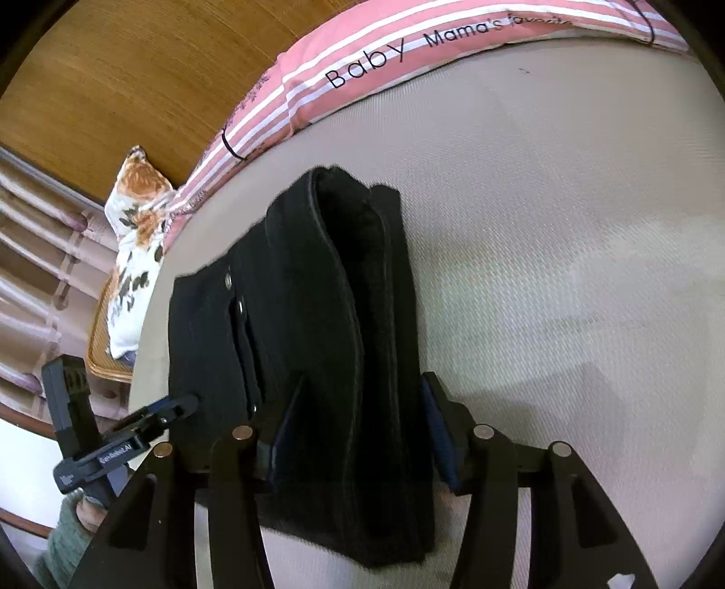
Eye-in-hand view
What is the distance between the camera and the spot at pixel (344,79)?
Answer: 9.0 inches
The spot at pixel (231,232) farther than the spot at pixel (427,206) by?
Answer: 6.3 inches
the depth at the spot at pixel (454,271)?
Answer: 5.5 inches
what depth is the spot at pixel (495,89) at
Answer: 6.3 inches
